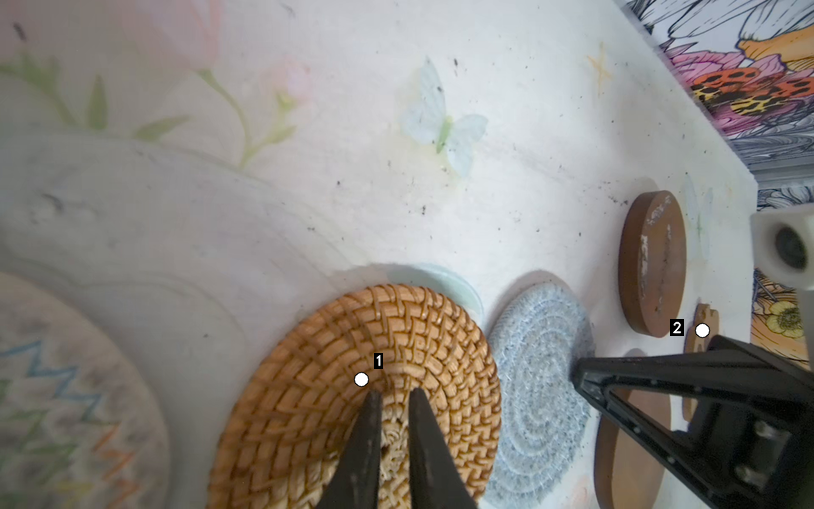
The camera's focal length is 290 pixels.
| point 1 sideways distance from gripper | Left 11 mm |
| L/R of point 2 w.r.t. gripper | Right |
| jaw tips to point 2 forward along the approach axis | 170 mm |
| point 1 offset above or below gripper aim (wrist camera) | Up 9 mm |
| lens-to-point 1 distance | 93 mm |
